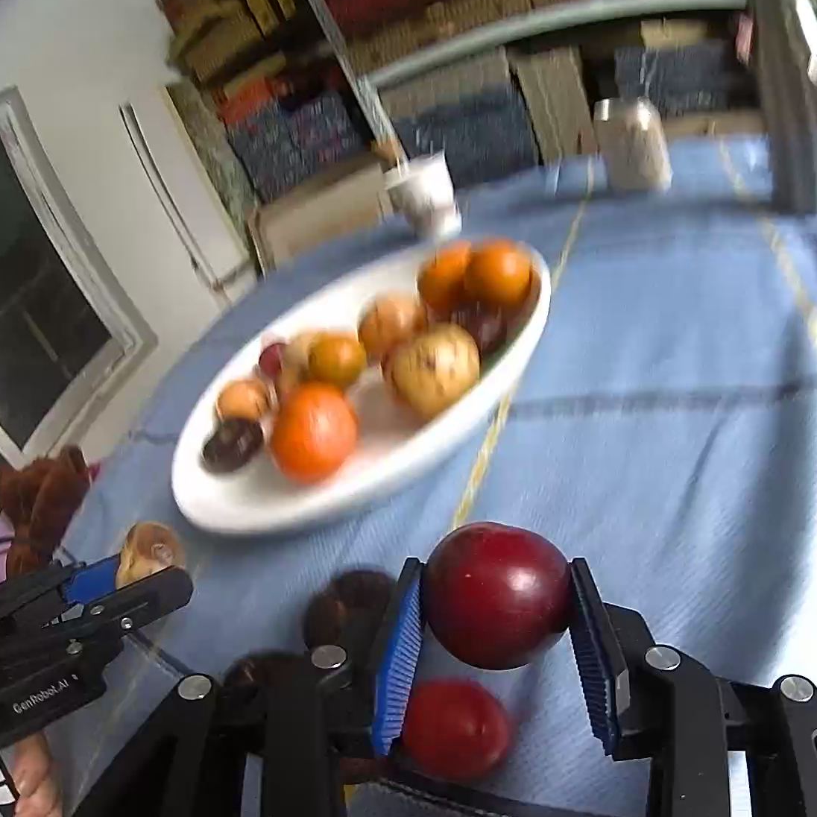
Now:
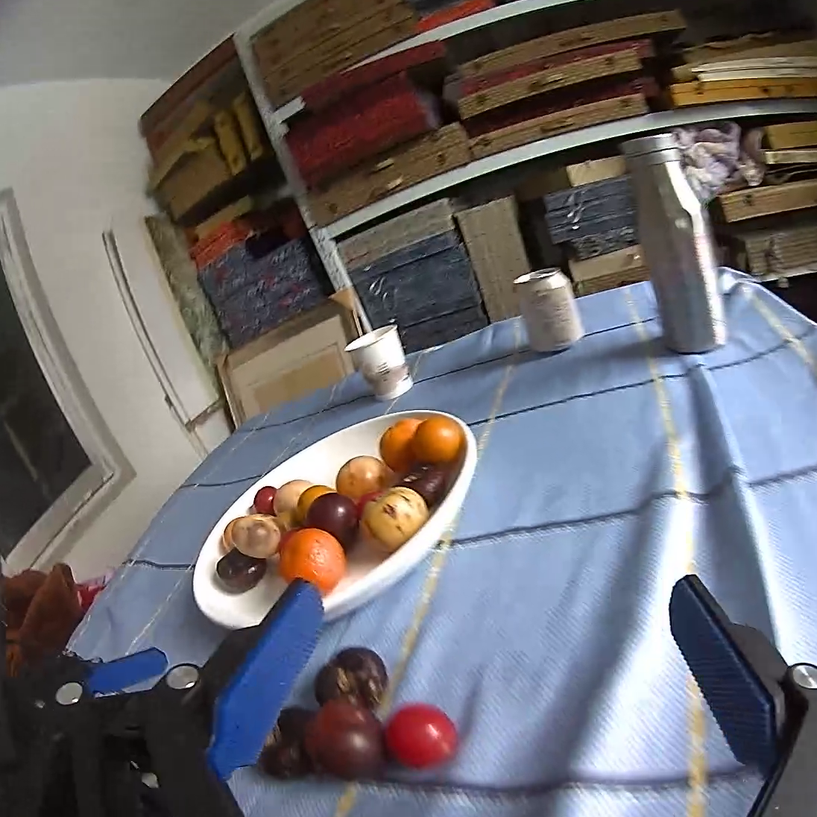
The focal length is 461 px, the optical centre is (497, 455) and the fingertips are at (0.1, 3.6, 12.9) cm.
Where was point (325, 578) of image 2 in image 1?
[324, 456]
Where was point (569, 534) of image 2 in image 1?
[680, 420]
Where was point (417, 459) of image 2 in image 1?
[469, 295]
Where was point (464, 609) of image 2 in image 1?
[528, 512]
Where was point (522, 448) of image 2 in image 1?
[607, 296]
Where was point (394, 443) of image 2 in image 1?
[438, 276]
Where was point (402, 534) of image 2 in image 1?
[444, 397]
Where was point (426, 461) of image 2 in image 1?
[481, 297]
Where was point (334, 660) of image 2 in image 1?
[330, 588]
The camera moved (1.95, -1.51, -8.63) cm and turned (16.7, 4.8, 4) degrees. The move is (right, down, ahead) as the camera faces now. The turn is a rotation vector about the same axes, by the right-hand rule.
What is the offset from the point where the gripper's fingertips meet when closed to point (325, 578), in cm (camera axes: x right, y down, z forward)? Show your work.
Same point in image 1: (324, 456)
Lens distortion: too large to triangulate
Depth by eye ≈ 26.3 cm
Right of the camera ≈ -10.7 cm
Down from the camera ≈ 7.6 cm
From the fingertips = (right, down, depth) − fingertips = (-10.7, 7.6, 26.3) − (0.1, 3.6, 12.9) = (-10.8, 4.0, 13.4) cm
Between the fingers? no
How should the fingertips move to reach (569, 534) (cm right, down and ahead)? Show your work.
Same point in image 1: (680, 420)
Lens distortion: too large to triangulate
Depth by eye ≈ 26.7 cm
Right of the camera = (x − centre x) × depth ÷ focal length = (569 − 497) × 26.7 ÷ 461 = 4.2 cm
Down from the camera = (y − centre y) × depth ÷ focal length = (534 − 455) × 26.7 ÷ 461 = 4.6 cm
From the fingertips = (right, down, depth) − fingertips = (4.2, 4.6, 26.7) − (0.1, 3.6, 12.9) = (4.1, 1.0, 13.8) cm
Between the fingers? no
